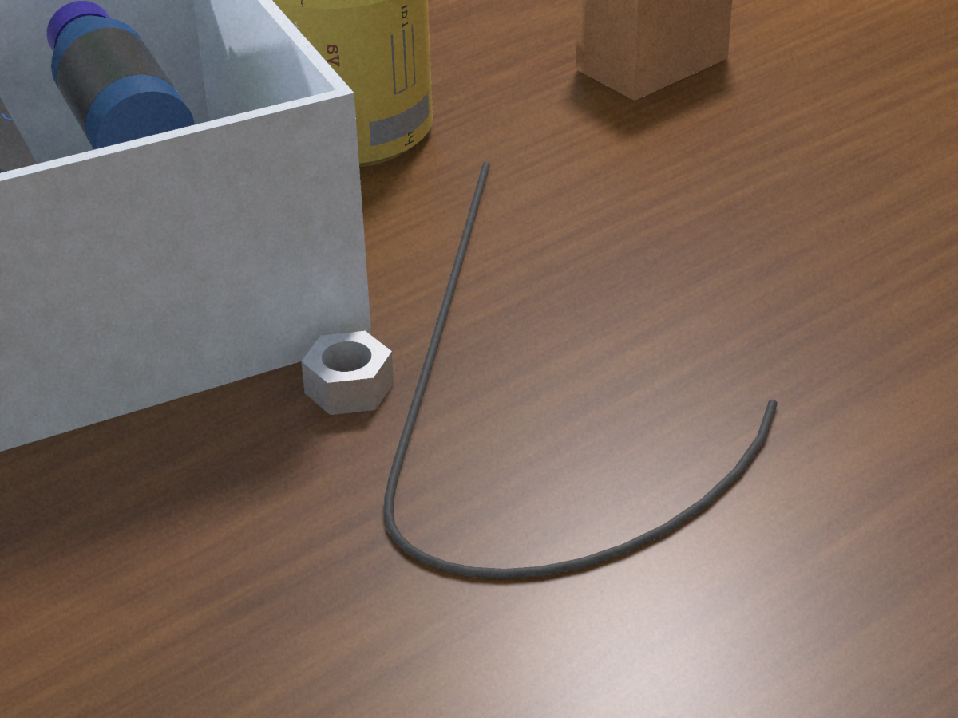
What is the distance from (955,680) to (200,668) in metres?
0.258

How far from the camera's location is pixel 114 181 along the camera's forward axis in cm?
67.1

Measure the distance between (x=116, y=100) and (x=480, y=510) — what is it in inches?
8.84

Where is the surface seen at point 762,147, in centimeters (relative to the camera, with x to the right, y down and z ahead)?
(14.0, -10.5, 88.9)

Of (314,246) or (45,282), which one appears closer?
(45,282)

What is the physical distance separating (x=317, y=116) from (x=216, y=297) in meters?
0.085

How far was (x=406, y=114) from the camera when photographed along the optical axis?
87.2 cm

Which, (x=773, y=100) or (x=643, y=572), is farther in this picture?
(x=773, y=100)

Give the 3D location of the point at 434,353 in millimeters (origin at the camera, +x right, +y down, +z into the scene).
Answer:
(-19, -2, 757)

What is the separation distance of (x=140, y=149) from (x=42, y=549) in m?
0.153

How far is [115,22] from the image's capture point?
78.0cm

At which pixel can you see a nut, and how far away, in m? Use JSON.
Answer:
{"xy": [347, 372], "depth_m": 0.724}

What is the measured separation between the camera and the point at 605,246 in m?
0.822

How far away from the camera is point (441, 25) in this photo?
1.000 m

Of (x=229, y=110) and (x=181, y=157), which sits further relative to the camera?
(x=229, y=110)

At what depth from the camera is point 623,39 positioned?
0.914 m

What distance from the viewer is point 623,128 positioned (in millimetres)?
907

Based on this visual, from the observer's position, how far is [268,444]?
2.349 ft
